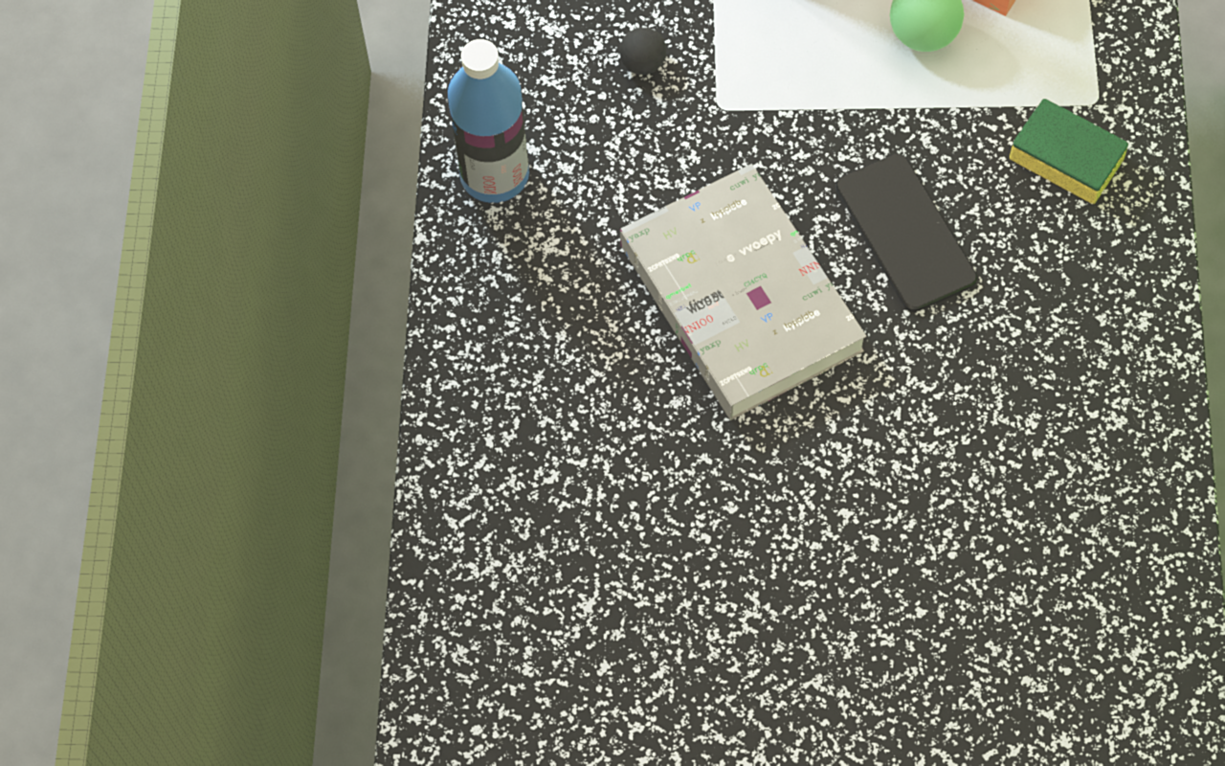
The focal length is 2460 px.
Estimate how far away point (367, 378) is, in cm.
278.3
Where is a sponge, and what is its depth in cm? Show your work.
Pixel: (1068, 150)
Edges: (1023, 126), (1113, 174)
Size in the image = √((1113 - 1023)² + (174 - 126)²) = 102 px
Actual size ≈ 8.9 cm
Distance from the camera = focal length × actual size / size in the image = 2460 × 8.9 / 102 = 214.6 cm
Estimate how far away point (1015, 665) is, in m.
1.996
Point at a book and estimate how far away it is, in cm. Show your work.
Pixel: (742, 291)
Edges: (684, 197), (801, 383)
Size in the image = √((801 - 684)² + (383 - 197)²) = 220 px
Actual size ≈ 19.7 cm
Distance from the camera = focal length × actual size / size in the image = 2460 × 19.7 / 220 = 220.3 cm
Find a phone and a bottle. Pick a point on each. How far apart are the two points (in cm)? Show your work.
Phone: at (905, 233), depth ≈ 215.6 cm
Bottle: at (488, 125), depth ≈ 206.7 cm
Gap across the image ≈ 37.2 cm
Depth gap = 215.6 - 206.7 = 8.9 cm
Total distance = √(gap across the image² + depth gap²) = √(37.2² + 8.9²) = 38.2 cm
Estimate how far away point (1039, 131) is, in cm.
217.2
